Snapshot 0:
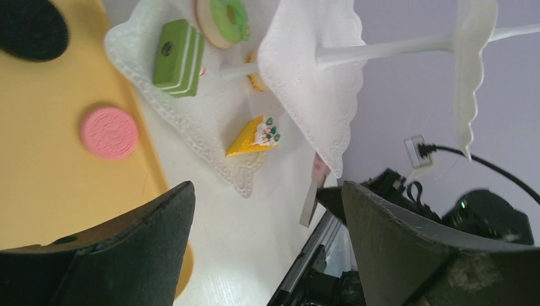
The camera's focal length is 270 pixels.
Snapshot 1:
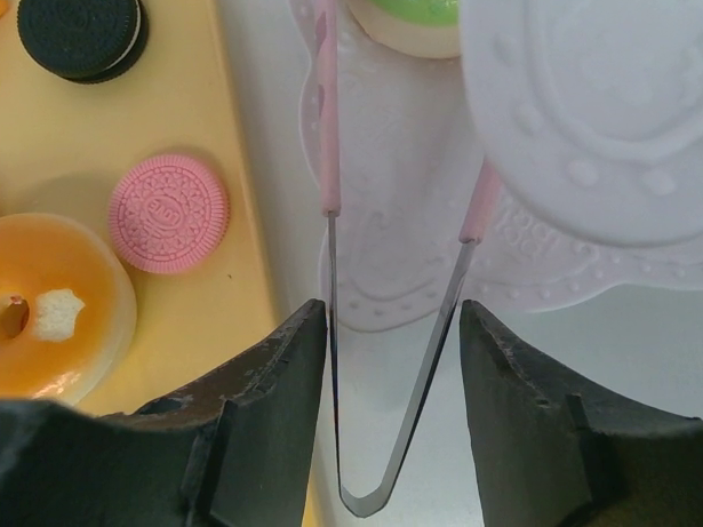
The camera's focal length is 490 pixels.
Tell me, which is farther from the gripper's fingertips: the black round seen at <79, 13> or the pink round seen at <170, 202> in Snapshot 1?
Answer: the black round
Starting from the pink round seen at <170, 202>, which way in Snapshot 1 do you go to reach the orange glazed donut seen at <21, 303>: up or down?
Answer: down
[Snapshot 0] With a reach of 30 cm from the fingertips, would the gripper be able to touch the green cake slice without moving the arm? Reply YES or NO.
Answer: YES
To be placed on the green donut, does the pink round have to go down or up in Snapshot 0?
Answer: up
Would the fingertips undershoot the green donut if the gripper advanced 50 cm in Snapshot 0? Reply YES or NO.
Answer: NO
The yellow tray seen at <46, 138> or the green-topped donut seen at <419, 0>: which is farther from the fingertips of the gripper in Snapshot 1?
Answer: the yellow tray
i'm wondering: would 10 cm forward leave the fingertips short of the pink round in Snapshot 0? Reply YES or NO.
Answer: NO
